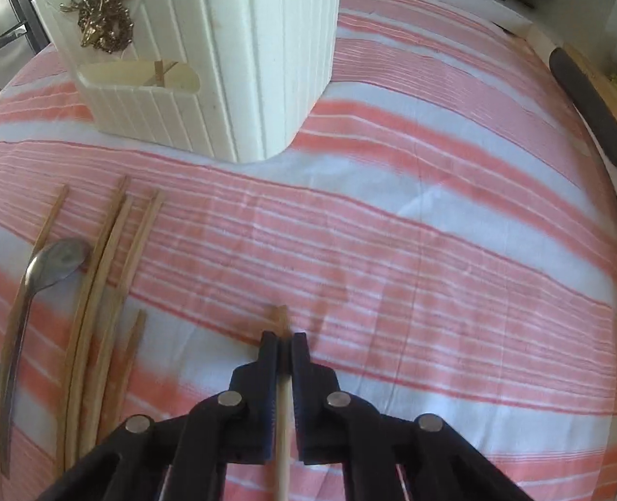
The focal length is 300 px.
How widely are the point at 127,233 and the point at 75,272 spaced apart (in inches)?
1.57

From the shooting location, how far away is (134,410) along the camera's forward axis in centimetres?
10.3

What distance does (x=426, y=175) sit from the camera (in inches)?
6.43

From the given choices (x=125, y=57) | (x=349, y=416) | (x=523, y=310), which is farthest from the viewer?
(x=523, y=310)

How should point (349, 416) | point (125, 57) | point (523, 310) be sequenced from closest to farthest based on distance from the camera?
point (349, 416) → point (125, 57) → point (523, 310)

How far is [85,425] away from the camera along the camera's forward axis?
9.3 cm

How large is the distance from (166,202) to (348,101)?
135 mm

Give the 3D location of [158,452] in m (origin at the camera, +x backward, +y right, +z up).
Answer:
(-0.058, -0.039, -0.054)

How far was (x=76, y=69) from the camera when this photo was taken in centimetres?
11.2

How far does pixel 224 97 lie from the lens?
0.380ft

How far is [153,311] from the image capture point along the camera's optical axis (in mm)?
123

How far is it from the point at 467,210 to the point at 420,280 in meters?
0.058

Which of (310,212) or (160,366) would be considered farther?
(310,212)

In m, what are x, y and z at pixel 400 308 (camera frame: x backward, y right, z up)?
(-0.132, 0.043, -0.027)

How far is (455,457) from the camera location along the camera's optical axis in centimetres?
5.4

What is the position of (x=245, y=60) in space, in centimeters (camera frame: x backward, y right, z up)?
(-9.9, -2.3, 7.6)

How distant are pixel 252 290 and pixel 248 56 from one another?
0.332ft

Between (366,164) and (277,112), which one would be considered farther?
(366,164)

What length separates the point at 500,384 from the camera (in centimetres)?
11.8

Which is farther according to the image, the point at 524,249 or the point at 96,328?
the point at 524,249

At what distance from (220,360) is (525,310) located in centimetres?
16.4

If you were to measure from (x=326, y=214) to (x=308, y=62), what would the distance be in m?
0.084

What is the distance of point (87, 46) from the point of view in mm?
92
